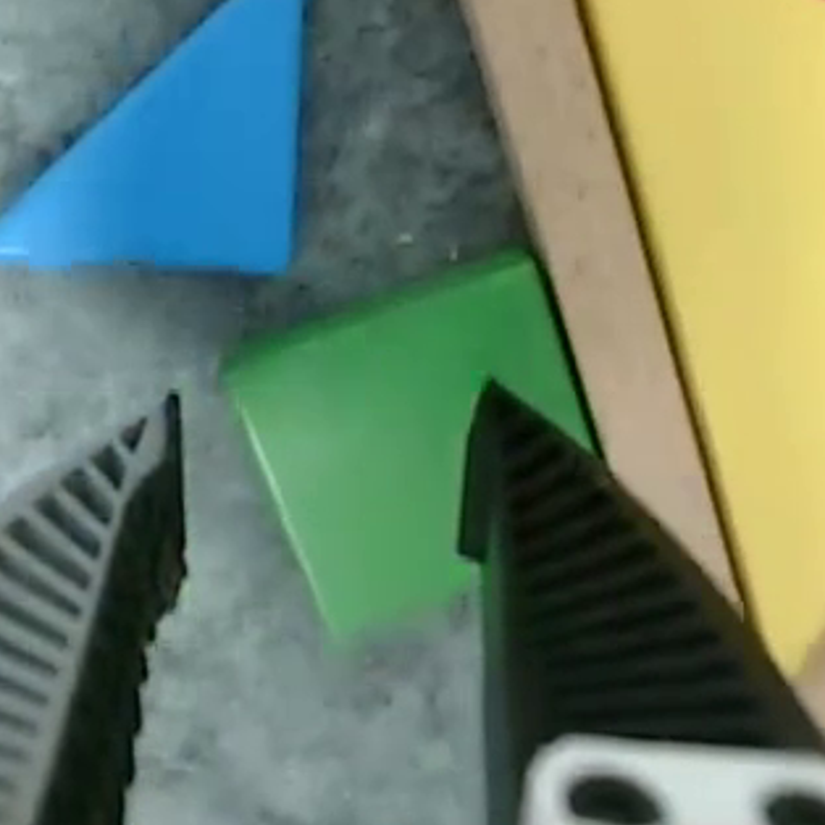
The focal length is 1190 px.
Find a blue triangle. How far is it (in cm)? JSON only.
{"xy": [179, 179], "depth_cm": 11.4}
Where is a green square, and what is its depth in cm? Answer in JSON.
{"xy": [356, 403], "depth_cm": 12.1}
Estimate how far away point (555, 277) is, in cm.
11.6
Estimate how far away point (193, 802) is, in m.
0.149
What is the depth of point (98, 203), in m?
0.114
